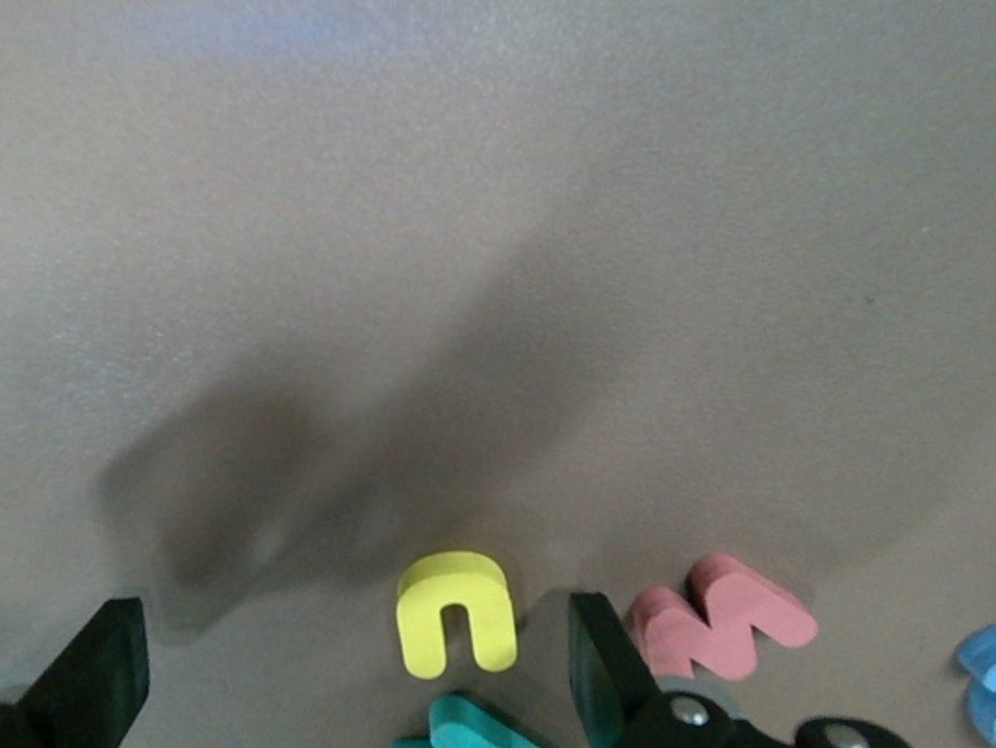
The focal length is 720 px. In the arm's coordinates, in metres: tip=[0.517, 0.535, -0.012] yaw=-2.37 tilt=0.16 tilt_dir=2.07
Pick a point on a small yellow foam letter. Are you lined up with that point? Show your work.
Small yellow foam letter: at (442, 581)
Going straight down, the gripper lands at: (359, 605)
Offset right in the image ≈ 0.019 m
Offset up in the image ≈ 0.017 m
Image right, in the arm's axes = (cos(yaw), sin(yaw)) = (cos(-2.37), sin(-2.37)) = (-0.717, -0.697)
Image up, in the arm's axes = (-sin(yaw), cos(yaw)) = (0.697, -0.717)
Move = offset right · image right + offset up · image up = 0.019 · (-0.717, -0.697) + 0.017 · (0.697, -0.717) = (-0.002, -0.025) m
Goal = tip + move = (0.517, 0.535) + (-0.002, -0.025) = (0.515, 0.510) m
Length of the move = √((-0.002)² + (-0.025)²) = 0.025 m
Lined up (within 0.02 m)? 0.025 ≥ 0.02, so no
